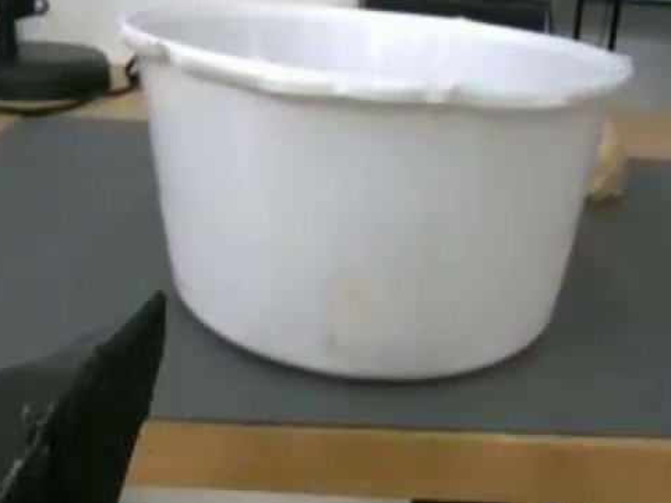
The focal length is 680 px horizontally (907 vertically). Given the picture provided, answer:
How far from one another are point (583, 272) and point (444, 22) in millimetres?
143

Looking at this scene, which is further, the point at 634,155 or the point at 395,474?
the point at 634,155

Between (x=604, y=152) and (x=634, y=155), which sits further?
(x=634, y=155)

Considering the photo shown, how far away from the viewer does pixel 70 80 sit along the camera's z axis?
2.248ft

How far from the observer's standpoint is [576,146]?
0.26 meters

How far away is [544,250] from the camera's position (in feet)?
0.89

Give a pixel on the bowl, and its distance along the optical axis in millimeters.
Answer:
(371, 197), 235 millimeters

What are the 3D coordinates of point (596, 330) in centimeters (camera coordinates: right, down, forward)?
(12.7, 2.9, 32.0)

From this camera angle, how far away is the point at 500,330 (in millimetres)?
272

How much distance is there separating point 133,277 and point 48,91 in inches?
15.34

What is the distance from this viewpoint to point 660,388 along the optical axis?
27.9cm

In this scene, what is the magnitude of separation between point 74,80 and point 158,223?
1.110ft

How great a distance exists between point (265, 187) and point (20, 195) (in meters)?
0.25

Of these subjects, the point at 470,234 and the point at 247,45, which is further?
the point at 247,45

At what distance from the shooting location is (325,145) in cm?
23.0

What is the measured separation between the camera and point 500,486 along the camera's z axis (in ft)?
0.83

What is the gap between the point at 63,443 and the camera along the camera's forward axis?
9.0 cm

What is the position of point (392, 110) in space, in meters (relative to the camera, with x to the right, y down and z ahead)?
(0.019, -0.034, 0.222)
